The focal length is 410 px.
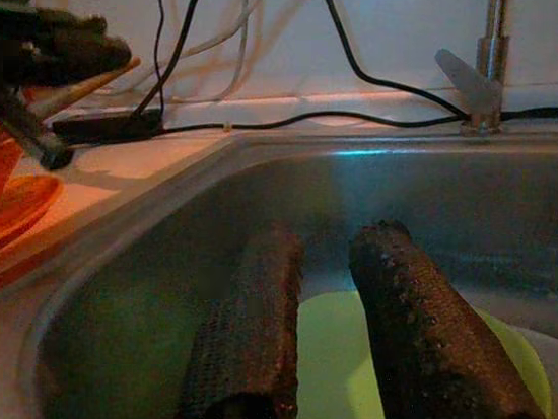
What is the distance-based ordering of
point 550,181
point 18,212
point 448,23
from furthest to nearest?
point 448,23
point 550,181
point 18,212

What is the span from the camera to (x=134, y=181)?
36.3 centimetres

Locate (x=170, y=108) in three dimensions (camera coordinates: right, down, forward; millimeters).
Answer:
(-142, -134, 543)

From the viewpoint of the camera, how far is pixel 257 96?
0.515 meters

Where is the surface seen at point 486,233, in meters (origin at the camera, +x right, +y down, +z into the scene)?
(0.202, 0.024, 0.383)

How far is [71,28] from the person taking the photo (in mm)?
227

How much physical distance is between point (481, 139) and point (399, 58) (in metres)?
0.129

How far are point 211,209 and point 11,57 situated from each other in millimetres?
175

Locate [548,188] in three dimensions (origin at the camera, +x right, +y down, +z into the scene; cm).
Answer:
(24.2, -1.9, 35.1)

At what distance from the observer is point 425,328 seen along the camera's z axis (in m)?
0.062

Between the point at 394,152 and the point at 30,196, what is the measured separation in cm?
31.3

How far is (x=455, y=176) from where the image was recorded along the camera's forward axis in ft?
1.237

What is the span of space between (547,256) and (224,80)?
41.1 cm

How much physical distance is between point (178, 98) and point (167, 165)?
17.7 centimetres

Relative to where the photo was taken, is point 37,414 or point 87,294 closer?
point 37,414

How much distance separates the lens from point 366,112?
462mm

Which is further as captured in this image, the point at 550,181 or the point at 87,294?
the point at 550,181

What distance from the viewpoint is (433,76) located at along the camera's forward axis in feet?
1.403

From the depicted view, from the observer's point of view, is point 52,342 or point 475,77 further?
point 475,77

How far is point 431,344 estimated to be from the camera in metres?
0.059

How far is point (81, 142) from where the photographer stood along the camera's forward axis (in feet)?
1.745

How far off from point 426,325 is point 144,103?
0.530m

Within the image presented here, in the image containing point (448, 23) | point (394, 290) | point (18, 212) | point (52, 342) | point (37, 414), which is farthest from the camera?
point (448, 23)
